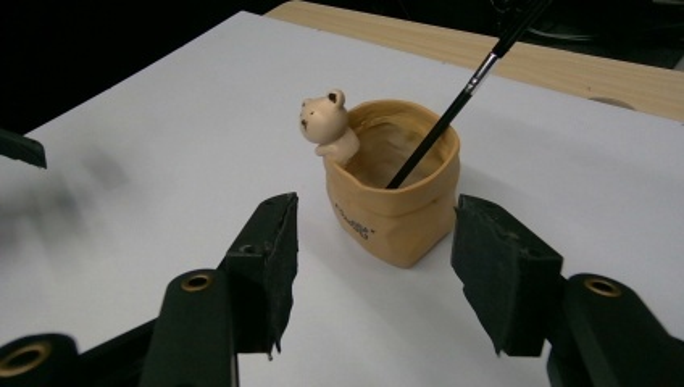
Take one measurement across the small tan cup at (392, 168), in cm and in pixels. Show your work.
Real span ≈ 9.9 cm
Opposite edges: (392, 100), (392, 263)
Span in the image = 263 - 100 = 163 px
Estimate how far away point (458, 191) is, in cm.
25.3
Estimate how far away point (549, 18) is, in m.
1.564
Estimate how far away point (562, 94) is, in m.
0.291
